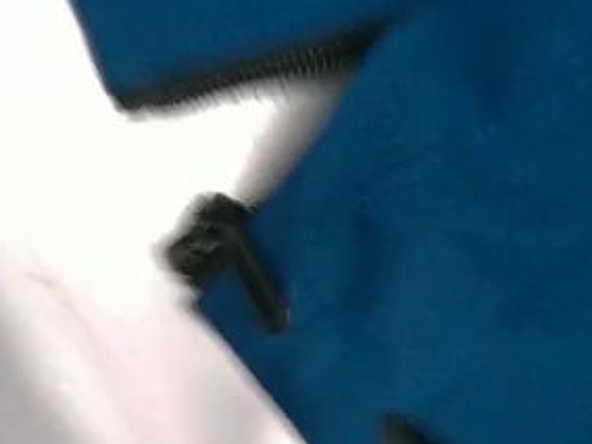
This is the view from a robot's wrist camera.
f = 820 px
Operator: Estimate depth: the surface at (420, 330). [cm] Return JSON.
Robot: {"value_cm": 18.3}
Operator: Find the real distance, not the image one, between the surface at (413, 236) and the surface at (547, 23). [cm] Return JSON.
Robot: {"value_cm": 4.9}
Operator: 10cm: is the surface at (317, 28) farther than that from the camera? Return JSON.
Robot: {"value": true}
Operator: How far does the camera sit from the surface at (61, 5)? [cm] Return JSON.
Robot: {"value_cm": 16.6}
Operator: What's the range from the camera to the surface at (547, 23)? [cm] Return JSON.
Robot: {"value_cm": 17.7}
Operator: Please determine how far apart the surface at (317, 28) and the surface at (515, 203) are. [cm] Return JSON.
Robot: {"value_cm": 5.6}
